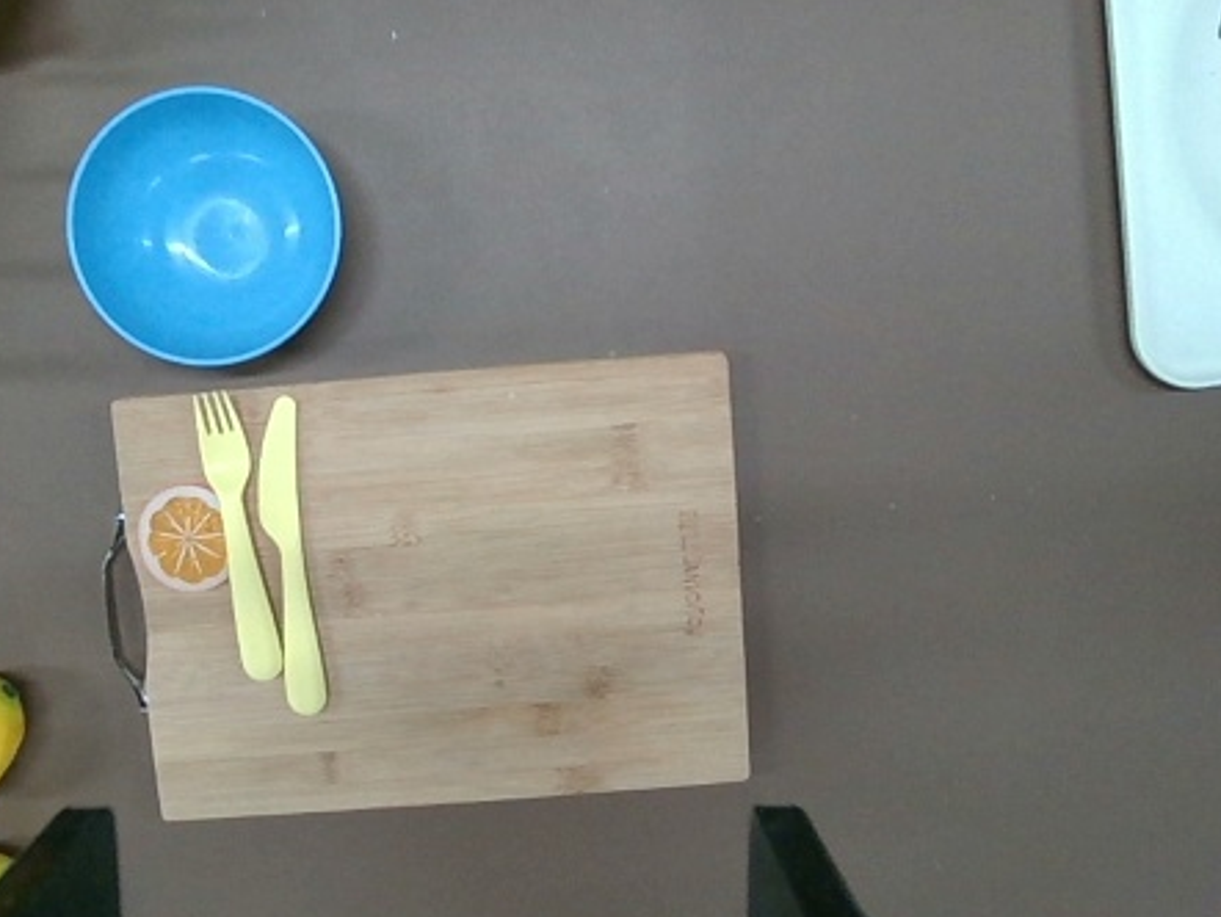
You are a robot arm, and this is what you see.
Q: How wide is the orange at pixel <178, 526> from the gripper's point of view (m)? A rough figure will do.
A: Looks like 0.04 m.
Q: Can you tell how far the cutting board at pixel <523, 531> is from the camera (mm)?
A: Looks like 573 mm.
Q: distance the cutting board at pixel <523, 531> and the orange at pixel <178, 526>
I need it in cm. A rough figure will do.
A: I'd say 18 cm.
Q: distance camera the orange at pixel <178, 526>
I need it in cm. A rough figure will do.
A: About 57 cm from the camera.
